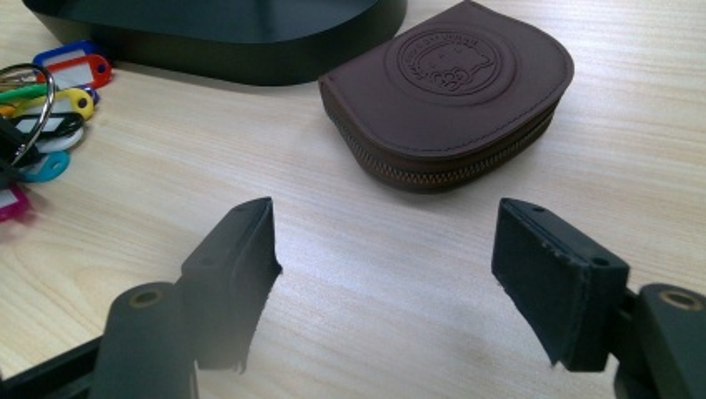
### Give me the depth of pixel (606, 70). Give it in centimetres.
18.8 centimetres

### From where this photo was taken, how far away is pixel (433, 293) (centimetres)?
13.9 centimetres

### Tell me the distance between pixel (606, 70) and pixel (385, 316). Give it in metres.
0.173 metres

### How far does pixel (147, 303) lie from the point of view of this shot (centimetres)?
6.3 centimetres

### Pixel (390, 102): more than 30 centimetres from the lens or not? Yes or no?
No

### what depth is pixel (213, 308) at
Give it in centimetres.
6.8 centimetres

